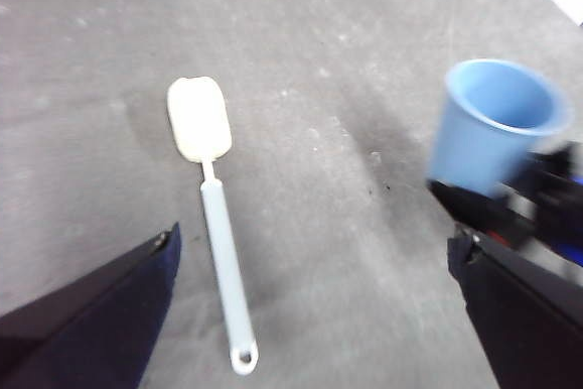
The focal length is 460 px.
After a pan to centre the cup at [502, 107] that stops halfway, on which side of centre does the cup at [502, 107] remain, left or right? right
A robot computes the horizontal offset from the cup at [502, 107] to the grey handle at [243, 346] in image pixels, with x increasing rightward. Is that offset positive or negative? negative
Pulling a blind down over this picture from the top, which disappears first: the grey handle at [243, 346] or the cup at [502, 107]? the cup
